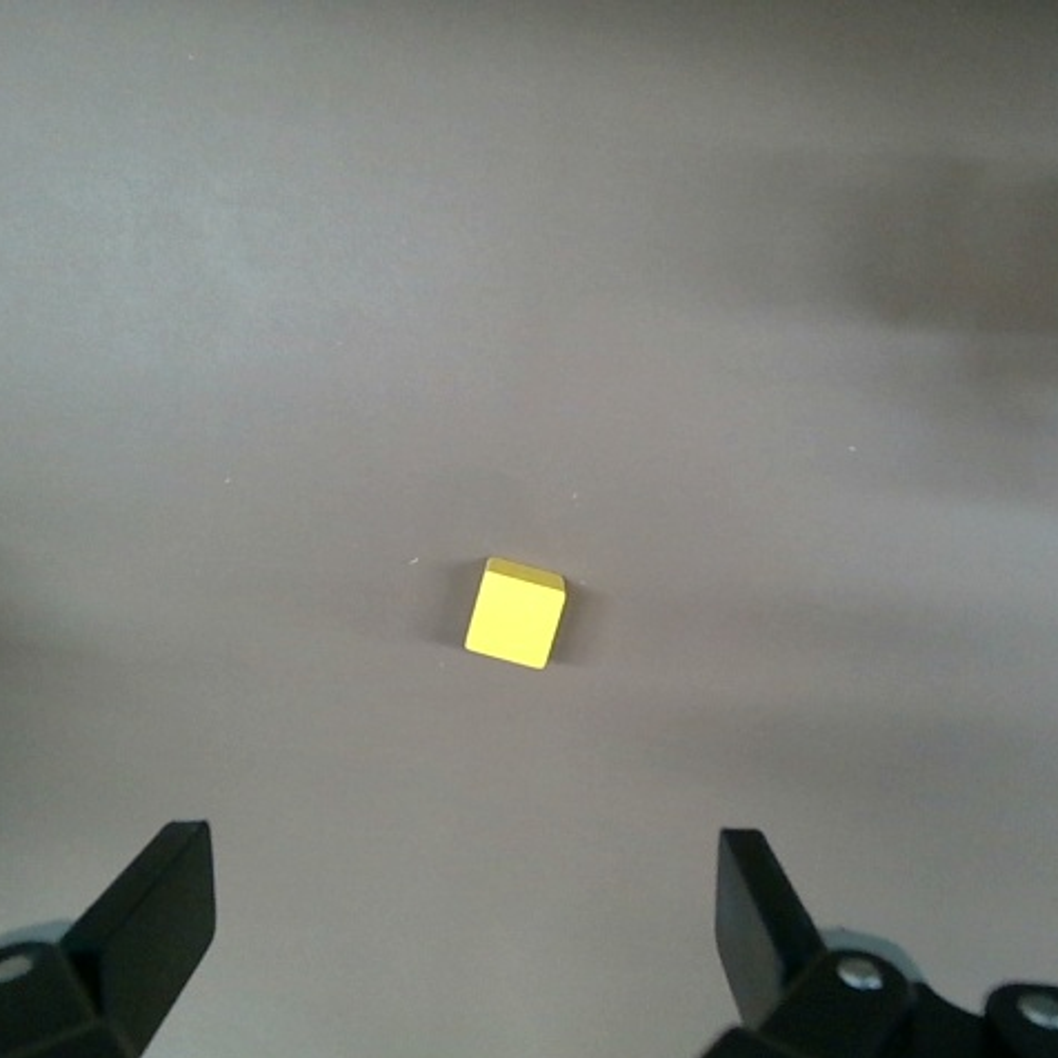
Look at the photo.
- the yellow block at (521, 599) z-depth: 510 mm
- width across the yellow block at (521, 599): 50 mm
